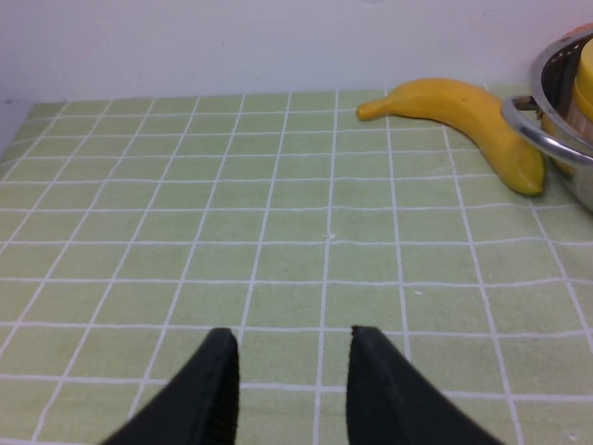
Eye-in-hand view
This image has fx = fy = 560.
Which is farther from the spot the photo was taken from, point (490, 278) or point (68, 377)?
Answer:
point (490, 278)
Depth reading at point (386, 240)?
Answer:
0.348 m
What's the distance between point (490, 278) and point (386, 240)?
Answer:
0.065 m
